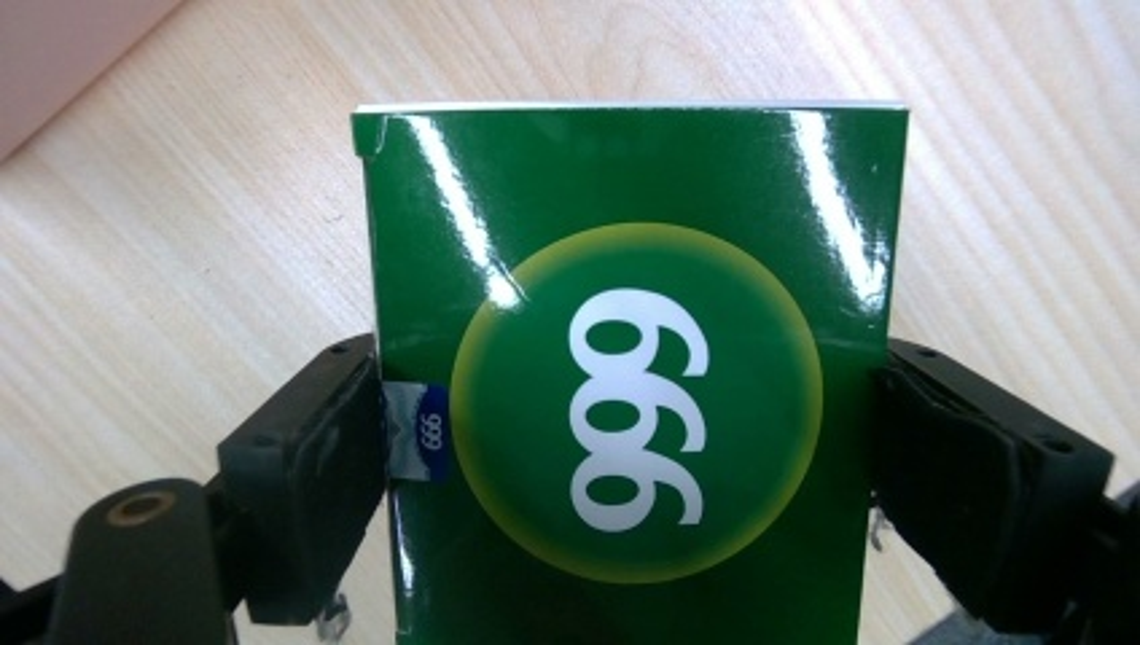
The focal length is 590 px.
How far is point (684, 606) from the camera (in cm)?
8.0
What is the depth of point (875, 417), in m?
0.076
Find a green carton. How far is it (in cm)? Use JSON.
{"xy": [635, 251], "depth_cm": 7.2}
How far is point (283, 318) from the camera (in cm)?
17.4
